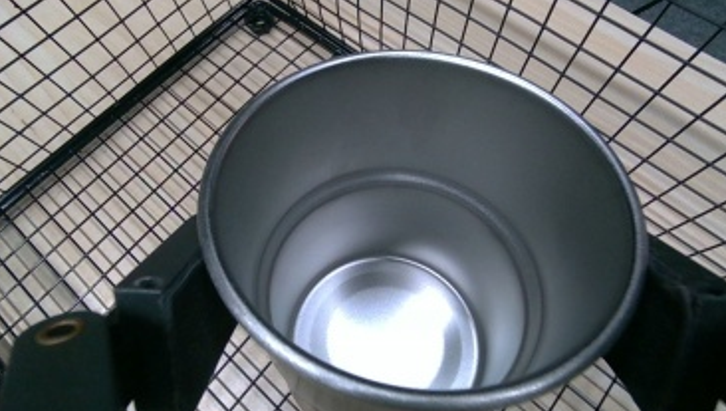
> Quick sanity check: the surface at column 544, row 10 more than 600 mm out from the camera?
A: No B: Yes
A
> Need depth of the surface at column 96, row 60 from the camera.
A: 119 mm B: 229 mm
B
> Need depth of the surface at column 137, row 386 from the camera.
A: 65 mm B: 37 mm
A
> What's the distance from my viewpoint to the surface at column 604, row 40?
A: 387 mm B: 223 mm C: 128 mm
B
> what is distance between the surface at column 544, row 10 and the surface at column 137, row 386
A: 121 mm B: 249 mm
B
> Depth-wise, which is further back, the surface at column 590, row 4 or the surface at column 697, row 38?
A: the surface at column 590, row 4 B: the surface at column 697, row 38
B
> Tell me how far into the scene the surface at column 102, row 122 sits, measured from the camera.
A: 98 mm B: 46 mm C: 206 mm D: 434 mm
C
